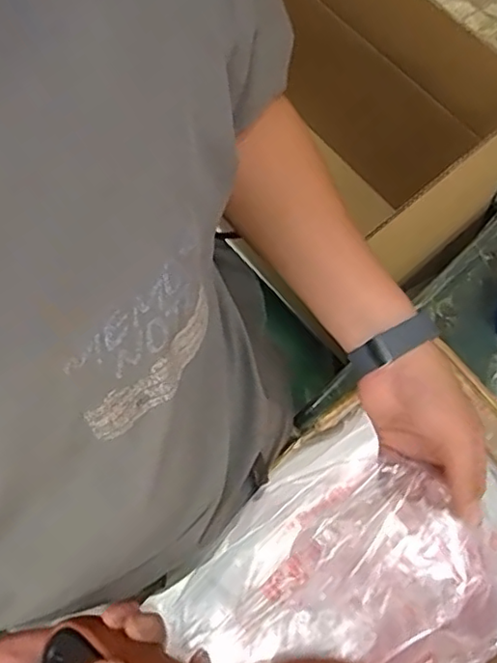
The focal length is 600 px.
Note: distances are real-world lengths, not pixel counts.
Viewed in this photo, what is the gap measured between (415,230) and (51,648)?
788 mm

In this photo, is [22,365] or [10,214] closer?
[10,214]

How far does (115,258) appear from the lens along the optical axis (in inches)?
9.49

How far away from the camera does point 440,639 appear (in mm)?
632

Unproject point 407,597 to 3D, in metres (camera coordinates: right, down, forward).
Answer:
(0.182, 0.299, 0.667)

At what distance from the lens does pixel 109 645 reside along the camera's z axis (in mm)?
384

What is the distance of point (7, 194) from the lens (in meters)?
0.202

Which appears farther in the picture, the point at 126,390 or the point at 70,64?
the point at 126,390

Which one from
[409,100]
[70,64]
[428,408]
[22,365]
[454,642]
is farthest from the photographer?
[409,100]

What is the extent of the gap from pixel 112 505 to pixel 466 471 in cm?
23.3

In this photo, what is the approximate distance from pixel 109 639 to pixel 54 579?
0.059 metres

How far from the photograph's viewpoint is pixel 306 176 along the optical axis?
439 millimetres

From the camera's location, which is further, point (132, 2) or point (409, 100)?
point (409, 100)

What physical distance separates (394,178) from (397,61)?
0.210m

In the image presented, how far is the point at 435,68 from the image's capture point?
29.79 inches

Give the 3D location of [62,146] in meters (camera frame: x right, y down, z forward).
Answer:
(-0.060, -0.062, 0.205)

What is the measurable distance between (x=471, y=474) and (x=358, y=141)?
0.737 meters

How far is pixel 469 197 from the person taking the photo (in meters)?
0.869

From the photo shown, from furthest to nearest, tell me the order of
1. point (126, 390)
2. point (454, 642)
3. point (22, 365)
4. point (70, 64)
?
point (454, 642) > point (126, 390) > point (22, 365) > point (70, 64)

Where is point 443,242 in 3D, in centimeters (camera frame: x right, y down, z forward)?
(32.1, -14.7, 93.7)

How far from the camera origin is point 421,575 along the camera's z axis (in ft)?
2.207

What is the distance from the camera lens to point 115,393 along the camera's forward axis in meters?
0.277

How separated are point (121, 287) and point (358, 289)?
0.737 feet
